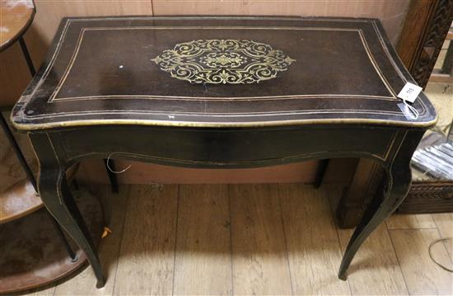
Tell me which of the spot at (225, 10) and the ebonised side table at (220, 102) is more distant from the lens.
The spot at (225, 10)
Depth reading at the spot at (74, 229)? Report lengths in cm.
~146 cm
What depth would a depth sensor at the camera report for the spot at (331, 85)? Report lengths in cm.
~132 cm
